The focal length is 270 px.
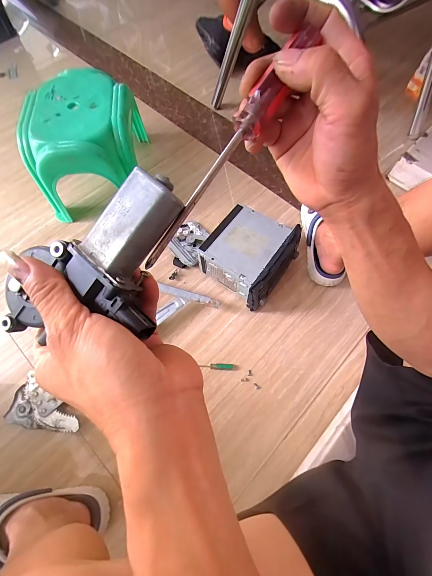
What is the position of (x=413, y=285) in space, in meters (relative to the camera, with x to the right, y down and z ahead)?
(0.194, -0.002, 0.265)

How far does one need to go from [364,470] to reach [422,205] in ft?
1.26

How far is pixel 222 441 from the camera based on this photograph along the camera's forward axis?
0.56 m

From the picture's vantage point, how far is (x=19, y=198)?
79.5 cm

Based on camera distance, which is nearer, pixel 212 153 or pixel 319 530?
pixel 319 530

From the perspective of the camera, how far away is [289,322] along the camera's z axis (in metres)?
0.67

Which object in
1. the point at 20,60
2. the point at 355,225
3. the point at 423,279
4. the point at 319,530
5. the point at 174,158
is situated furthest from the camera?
the point at 20,60

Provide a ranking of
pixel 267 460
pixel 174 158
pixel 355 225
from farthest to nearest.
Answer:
pixel 174 158 > pixel 267 460 > pixel 355 225

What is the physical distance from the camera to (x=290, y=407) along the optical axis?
595 mm

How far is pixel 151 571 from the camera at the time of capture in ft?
0.42

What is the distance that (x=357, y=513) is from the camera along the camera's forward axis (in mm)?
321

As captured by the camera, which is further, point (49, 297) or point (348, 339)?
point (348, 339)

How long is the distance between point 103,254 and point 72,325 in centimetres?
4.7

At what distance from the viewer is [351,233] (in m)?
0.25

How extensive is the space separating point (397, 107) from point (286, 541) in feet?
4.49

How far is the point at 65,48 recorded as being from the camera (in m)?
1.04

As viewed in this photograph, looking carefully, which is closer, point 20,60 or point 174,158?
point 174,158

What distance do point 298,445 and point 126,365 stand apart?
0.57 metres

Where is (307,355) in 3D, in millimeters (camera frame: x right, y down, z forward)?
(218, 161, 644)

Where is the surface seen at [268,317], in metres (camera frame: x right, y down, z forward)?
(0.133, 0.076, 0.680)

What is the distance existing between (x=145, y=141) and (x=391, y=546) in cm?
103.7

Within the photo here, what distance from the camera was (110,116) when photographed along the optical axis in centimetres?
61.5

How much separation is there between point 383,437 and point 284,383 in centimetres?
24.9
